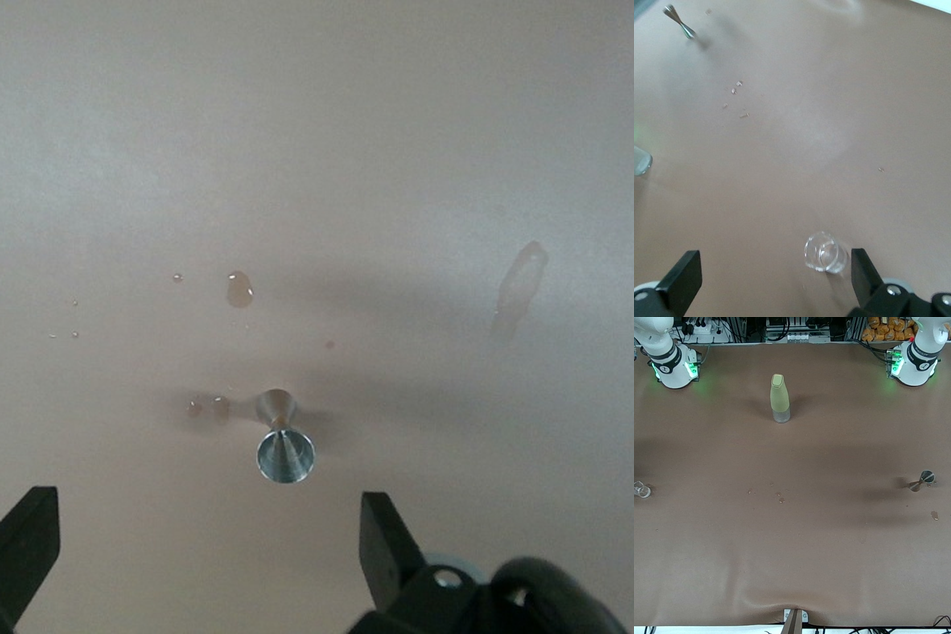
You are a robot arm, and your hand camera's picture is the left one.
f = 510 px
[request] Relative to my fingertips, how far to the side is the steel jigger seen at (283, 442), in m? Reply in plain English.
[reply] The left-right offset of the steel jigger seen at (283, 442) with respect to the end effector is 0.045 m right.
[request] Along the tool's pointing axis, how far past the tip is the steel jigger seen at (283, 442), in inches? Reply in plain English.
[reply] The forward distance from the fingertips along the gripper's axis to the steel jigger seen at (283, 442) is 10.5 in.
